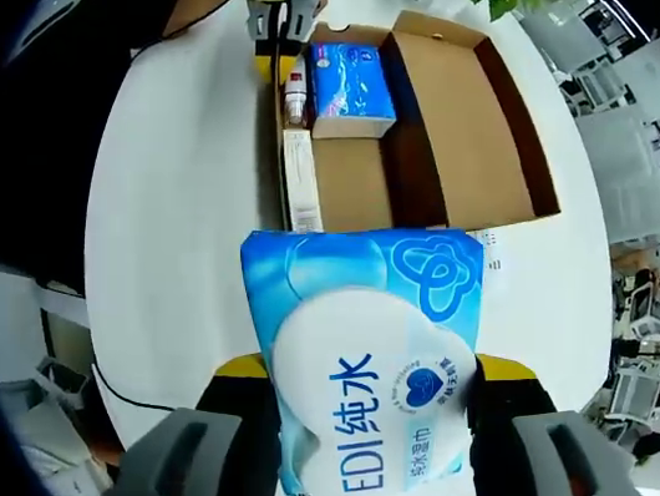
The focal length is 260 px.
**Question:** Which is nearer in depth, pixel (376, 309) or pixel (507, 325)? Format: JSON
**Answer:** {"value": "pixel (376, 309)"}

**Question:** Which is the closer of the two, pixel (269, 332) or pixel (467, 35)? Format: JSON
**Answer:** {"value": "pixel (269, 332)"}

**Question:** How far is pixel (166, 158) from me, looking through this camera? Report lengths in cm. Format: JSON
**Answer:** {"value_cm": 28.5}

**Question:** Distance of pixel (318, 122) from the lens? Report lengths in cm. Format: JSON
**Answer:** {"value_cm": 28.1}

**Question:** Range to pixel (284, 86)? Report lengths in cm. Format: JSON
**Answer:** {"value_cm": 29.5}

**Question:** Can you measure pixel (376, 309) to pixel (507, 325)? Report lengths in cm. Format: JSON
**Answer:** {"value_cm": 38.5}

